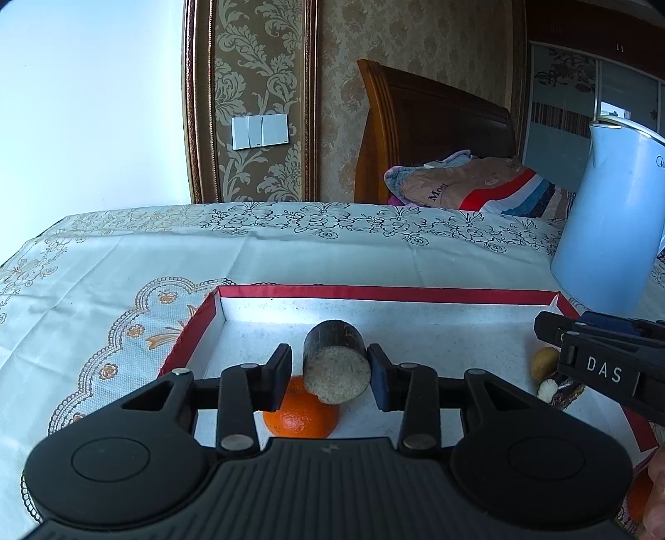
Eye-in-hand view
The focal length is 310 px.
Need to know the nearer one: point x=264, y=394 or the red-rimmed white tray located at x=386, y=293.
point x=264, y=394
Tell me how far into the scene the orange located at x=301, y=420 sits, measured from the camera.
about 14.9 centimeters
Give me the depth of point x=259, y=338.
about 23.8 centimeters
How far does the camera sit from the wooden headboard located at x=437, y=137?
about 125.4 centimeters
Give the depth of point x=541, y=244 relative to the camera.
about 41.9 centimeters
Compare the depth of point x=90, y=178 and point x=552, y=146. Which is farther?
point x=552, y=146
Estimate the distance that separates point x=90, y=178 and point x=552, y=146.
about 382.1 centimeters
